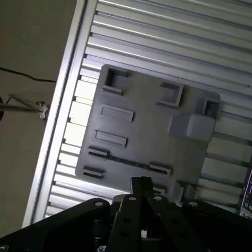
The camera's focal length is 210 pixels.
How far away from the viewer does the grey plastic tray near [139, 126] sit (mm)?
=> I'd say 365 mm.
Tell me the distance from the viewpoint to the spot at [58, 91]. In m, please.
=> Close to 0.371 m.
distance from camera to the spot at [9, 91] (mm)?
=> It's 1153 mm away.
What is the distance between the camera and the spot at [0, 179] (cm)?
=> I'd estimate 114.3 cm.
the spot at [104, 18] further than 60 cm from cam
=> no
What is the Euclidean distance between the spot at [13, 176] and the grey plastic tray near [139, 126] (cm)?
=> approx 105.1 cm
